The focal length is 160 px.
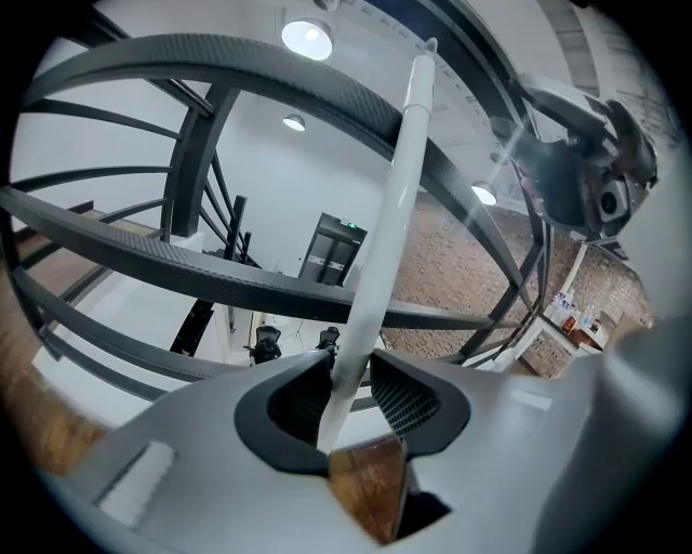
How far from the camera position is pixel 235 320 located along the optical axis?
146.42 inches

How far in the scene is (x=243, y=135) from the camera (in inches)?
126.81

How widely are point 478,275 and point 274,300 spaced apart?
399.4cm

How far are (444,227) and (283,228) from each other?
189.68 inches

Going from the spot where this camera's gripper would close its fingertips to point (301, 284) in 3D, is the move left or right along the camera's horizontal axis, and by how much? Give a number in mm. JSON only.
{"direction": "left", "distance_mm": 58}

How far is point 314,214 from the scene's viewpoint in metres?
5.147

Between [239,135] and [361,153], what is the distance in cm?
367.6

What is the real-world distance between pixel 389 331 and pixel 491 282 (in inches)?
120.95

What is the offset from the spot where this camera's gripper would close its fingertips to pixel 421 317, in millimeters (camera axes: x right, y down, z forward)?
(114, 22, 137)

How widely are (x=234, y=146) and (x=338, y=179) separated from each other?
10.702 ft

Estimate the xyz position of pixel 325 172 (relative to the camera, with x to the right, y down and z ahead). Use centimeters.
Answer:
(-63.8, -306.6, 455.1)

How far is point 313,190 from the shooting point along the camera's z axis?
4.734m

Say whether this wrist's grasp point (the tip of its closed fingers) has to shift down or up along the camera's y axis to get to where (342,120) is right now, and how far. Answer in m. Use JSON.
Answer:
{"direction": "up", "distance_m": 0.171}

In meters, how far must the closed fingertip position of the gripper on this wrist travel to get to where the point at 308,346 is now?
4.746

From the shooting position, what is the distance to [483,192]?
74.59 inches

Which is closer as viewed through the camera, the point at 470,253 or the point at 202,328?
the point at 202,328

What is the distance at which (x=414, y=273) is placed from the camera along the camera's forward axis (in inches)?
177.09

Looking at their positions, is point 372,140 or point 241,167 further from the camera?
point 241,167

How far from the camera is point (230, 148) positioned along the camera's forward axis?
325.0 cm

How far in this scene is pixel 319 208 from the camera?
5.096 metres

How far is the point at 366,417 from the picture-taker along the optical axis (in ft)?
1.468

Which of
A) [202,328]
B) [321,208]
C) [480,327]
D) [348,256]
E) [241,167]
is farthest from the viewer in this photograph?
[348,256]

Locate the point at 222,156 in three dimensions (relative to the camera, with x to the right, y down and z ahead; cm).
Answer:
(-328.3, -305.1, 311.7)

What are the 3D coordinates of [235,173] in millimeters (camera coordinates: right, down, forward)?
(-3147, -2775, 3651)

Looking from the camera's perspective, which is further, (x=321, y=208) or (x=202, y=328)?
(x=321, y=208)

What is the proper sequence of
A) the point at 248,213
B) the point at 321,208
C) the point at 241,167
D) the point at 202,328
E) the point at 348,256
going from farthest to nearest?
the point at 348,256 > the point at 321,208 > the point at 248,213 > the point at 241,167 > the point at 202,328

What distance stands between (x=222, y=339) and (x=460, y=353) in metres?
3.424
